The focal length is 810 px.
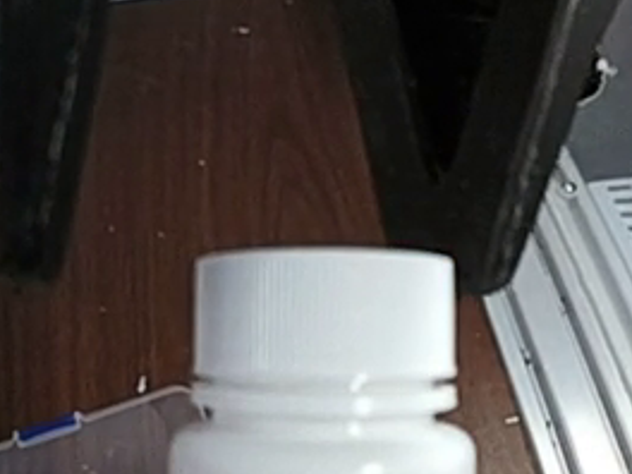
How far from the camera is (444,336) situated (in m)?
0.082

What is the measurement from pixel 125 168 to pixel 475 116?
0.428 meters

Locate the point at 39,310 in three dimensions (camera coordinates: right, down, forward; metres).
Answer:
(-0.153, 0.041, 0.428)

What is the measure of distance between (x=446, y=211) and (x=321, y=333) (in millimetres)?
33

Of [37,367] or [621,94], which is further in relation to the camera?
[621,94]

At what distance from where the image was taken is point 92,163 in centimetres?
50.5

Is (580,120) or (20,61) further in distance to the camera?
(580,120)

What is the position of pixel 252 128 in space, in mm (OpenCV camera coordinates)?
(-42, -72, 526)

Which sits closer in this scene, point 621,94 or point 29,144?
point 29,144

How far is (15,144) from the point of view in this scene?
6.1 centimetres

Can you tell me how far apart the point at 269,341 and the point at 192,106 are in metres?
0.481

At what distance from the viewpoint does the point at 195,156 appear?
1.665 feet

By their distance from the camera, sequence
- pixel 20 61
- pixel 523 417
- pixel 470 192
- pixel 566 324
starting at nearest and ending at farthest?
1. pixel 20 61
2. pixel 470 192
3. pixel 523 417
4. pixel 566 324

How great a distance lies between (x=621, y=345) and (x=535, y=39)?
350 millimetres

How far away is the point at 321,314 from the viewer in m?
0.076

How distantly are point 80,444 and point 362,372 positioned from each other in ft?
0.876

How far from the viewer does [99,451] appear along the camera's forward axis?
1.037 feet

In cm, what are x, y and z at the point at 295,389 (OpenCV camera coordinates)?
(-0.2, 1.4, 7.5)

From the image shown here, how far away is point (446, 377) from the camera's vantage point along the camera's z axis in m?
0.082

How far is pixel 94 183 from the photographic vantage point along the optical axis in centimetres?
49.5

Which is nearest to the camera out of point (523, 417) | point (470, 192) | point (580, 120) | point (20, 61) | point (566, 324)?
point (20, 61)

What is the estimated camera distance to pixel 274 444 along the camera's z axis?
0.074m
